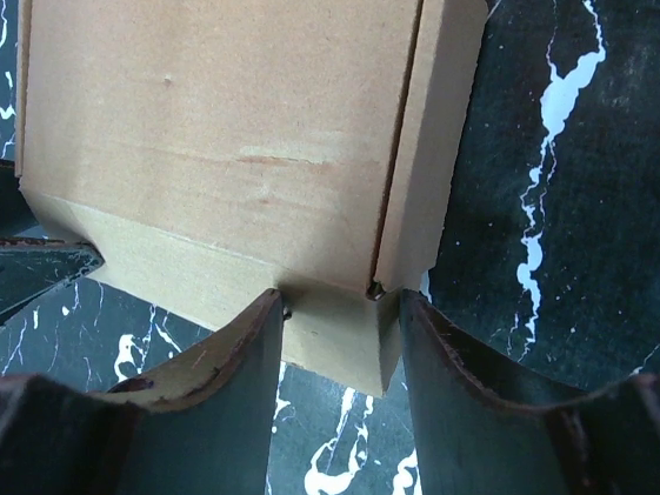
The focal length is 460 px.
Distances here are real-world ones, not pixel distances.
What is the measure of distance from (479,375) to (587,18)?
0.13 meters

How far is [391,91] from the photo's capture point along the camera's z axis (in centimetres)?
11.7

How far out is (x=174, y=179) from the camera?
6.31 inches

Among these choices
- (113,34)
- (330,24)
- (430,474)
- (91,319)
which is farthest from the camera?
(91,319)

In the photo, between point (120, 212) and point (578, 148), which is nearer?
point (578, 148)

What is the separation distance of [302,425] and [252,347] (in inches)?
4.77

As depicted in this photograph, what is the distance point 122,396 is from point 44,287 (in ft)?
0.53

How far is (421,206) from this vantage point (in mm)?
136

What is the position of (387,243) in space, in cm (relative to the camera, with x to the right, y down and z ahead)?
(1.6, -0.1, 12.5)

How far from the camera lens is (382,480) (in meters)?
0.19

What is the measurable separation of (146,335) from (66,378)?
0.267ft

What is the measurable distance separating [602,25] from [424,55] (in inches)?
2.77

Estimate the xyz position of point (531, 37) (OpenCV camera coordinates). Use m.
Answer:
(0.067, -0.070, 0.149)

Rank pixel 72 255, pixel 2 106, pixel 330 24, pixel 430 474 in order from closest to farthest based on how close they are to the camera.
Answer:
pixel 430 474 → pixel 330 24 → pixel 72 255 → pixel 2 106

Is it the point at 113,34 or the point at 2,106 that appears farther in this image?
the point at 2,106

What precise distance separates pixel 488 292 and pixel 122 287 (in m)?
0.16

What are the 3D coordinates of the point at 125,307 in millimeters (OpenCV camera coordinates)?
(-113, 33, 257)

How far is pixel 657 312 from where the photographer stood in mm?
139

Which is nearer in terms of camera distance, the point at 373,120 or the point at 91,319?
the point at 373,120

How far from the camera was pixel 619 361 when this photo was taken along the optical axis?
0.14 m

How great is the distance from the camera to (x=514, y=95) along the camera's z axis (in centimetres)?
15.3

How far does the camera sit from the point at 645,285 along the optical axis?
13.9 cm

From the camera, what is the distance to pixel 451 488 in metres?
0.08
